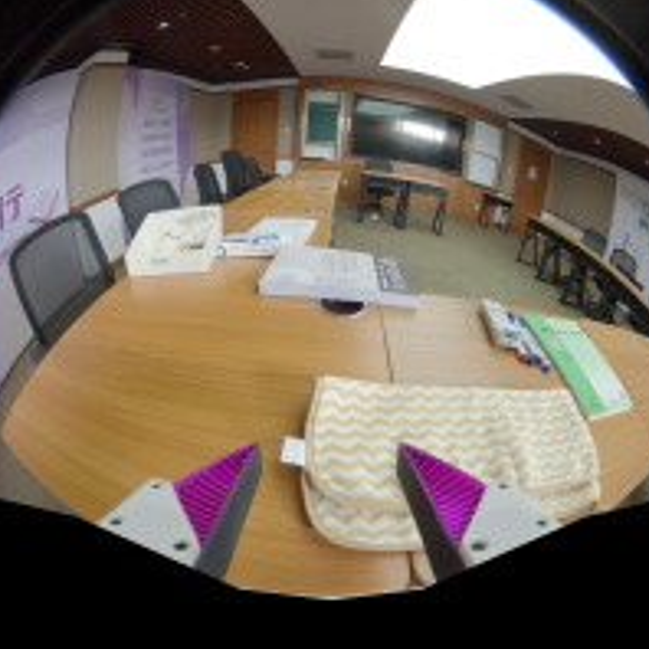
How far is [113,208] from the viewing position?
7.069 ft

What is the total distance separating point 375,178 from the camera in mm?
3438

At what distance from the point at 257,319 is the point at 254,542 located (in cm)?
32.4

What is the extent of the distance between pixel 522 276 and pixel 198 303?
142.73 inches

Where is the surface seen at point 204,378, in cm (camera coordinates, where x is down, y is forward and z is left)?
(6.5, 33.1, 14.9)

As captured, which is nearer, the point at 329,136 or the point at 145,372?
the point at 145,372

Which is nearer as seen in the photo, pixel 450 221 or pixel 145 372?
pixel 145 372

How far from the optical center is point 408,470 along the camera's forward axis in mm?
118

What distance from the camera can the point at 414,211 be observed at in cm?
501.5

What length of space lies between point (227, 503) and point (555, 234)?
3.89m

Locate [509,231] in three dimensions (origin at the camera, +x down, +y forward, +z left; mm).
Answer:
(-2167, 5209, -4125)

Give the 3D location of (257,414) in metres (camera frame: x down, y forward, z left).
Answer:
(0.096, 0.293, 0.073)

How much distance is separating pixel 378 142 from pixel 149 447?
5.66m

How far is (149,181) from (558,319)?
1835 millimetres

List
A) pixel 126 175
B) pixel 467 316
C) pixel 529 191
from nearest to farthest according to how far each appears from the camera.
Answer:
pixel 467 316, pixel 126 175, pixel 529 191

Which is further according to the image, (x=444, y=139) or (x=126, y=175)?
(x=444, y=139)

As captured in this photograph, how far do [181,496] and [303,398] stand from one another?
0.24m

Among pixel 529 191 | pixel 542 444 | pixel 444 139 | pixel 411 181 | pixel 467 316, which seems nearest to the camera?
pixel 542 444

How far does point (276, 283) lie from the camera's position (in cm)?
49.8

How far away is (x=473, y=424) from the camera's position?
0.27 metres

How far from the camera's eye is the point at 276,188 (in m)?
1.62

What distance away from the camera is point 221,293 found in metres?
0.51

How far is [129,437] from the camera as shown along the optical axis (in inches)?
9.58
